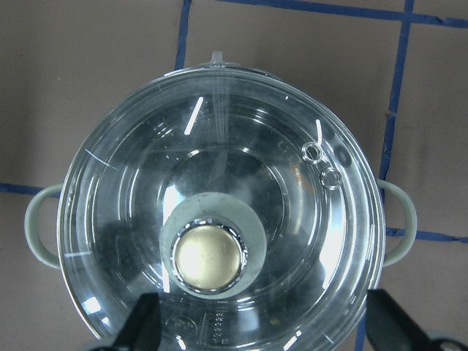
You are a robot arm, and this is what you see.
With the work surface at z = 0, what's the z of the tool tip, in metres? 0.230m
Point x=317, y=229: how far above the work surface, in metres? 0.075m
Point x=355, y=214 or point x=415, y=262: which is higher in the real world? point x=355, y=214
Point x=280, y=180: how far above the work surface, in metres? 0.055m
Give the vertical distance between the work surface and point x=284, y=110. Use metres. 0.122m
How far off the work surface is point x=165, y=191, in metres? 0.058m
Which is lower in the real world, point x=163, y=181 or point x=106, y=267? point x=163, y=181
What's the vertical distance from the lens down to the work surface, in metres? 0.386m
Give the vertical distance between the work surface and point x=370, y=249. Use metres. 0.131m
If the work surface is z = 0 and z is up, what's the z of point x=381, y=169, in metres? 0.000m
